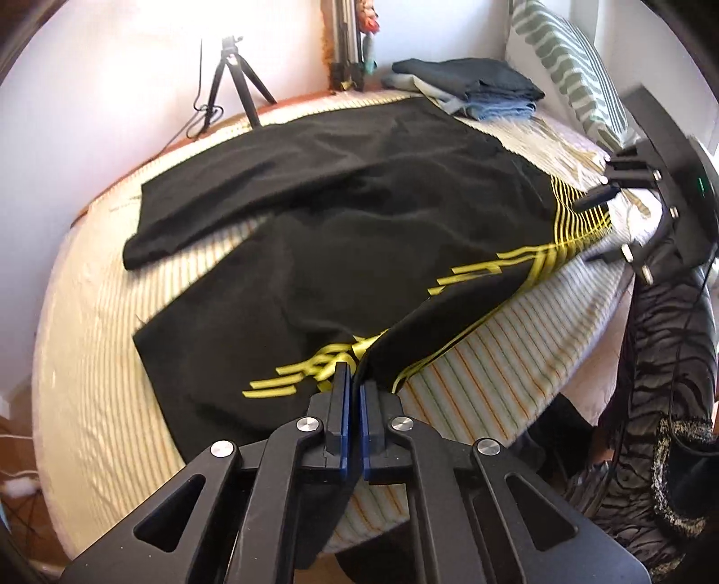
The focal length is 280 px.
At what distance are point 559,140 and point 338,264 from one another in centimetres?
47.4

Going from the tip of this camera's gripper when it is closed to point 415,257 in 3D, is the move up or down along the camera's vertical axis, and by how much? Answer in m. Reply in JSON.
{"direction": "up", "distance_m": 0.060}

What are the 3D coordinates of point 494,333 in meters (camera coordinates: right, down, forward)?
(0.089, 0.023, 0.151)

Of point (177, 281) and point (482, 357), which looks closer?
point (482, 357)

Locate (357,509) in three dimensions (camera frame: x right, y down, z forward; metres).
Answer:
(0.004, 0.107, 0.106)

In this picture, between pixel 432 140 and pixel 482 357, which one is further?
pixel 432 140

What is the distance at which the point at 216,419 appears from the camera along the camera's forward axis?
127mm

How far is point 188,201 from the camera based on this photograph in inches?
8.68

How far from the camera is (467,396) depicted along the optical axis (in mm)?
133

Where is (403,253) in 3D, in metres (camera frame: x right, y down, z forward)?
(0.035, -0.028, 0.178)

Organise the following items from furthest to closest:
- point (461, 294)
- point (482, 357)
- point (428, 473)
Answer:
point (482, 357) → point (461, 294) → point (428, 473)

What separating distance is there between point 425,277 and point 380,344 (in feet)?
0.250

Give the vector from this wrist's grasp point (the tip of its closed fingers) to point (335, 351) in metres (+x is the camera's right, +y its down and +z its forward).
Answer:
(-0.007, -0.005, 0.015)

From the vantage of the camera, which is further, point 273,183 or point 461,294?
point 273,183

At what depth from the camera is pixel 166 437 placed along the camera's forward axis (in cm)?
12.3

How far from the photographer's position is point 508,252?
0.174m

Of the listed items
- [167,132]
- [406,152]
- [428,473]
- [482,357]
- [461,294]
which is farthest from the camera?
[167,132]

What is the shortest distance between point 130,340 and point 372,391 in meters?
0.189

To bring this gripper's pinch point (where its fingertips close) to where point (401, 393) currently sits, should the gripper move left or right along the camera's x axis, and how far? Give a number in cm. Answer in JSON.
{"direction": "right", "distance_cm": 2.8}

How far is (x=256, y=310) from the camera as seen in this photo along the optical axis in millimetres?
162

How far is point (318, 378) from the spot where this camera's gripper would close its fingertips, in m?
0.019

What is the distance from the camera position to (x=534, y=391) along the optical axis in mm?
129

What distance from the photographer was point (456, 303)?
0.376 ft

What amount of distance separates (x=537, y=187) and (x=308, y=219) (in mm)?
227

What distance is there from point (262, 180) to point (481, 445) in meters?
0.255

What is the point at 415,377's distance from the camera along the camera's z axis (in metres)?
0.142

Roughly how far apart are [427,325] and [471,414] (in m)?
0.062
